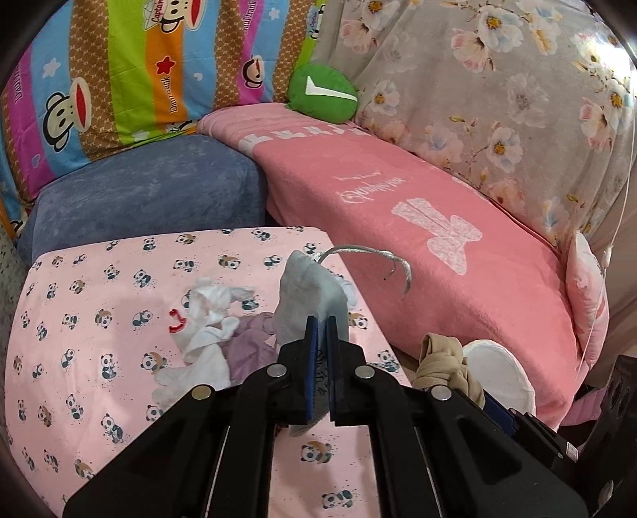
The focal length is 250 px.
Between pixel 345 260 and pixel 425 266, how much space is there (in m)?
0.188

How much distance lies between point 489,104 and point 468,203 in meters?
0.425

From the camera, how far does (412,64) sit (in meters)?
0.730

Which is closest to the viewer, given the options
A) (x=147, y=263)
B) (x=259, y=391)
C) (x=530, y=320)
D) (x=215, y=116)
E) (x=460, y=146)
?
(x=259, y=391)

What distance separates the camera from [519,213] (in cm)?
75.2

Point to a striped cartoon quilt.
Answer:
(131,80)

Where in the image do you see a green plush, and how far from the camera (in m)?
(323, 94), 0.943 m

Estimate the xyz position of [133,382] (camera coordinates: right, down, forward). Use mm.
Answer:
(-226, 144, 197)

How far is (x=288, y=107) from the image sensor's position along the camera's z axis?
3.224ft

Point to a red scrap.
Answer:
[177,321]

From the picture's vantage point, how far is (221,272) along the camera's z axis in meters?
0.351

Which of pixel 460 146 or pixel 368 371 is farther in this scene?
pixel 460 146

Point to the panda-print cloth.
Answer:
[88, 327]

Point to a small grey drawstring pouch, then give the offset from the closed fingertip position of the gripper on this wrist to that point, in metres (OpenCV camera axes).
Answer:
[307,295], offset (-0.010, -0.015, 0.010)

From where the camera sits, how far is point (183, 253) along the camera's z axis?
0.355 m

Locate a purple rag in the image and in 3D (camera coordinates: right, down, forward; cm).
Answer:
(251,351), at (-7.3, 9.0, 22.8)

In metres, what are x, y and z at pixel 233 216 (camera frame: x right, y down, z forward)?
(-0.271, -0.133, 0.686)

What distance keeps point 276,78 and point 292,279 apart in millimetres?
1104

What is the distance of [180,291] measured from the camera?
12.04 inches

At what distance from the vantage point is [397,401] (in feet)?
0.214

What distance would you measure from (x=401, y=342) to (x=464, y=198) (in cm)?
56.7

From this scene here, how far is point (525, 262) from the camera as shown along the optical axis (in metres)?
0.556

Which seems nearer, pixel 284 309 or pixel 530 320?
pixel 284 309
